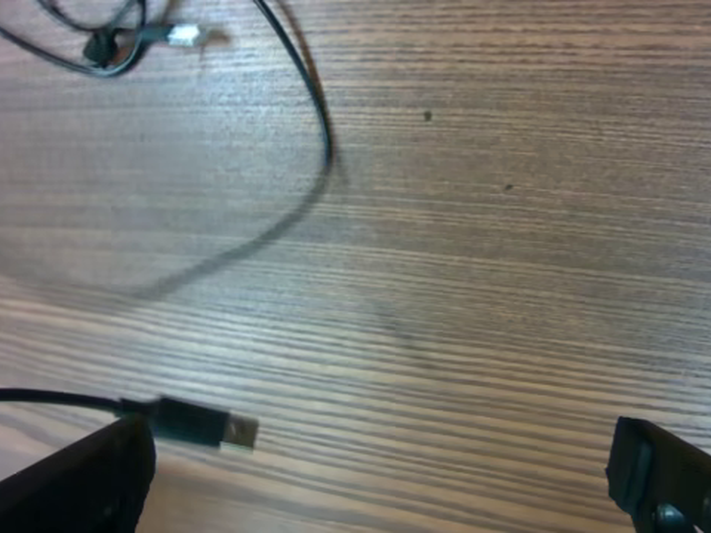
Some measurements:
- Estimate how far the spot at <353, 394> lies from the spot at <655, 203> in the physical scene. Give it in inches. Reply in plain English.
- The actual distance between the spot at <655, 203> and the spot at <353, 394> is close to 6.9 inches.
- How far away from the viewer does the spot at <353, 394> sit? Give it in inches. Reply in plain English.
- The camera sees the spot at <353, 394> at a depth of 10.5 inches.
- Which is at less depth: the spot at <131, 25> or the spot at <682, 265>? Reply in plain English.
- Looking at the spot at <131, 25> and the spot at <682, 265>, the camera sits closer to the spot at <682, 265>.
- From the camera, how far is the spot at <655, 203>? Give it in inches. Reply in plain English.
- The spot at <655, 203> sits 7.3 inches from the camera.
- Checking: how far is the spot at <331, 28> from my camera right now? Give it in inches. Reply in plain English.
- The spot at <331, 28> appears at a camera distance of 8.0 inches.
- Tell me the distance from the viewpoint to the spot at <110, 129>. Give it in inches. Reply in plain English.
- The depth at the spot at <110, 129> is 10.1 inches.
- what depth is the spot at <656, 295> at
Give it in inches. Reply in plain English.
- The distance from the camera to the spot at <656, 295> is 7.7 inches.
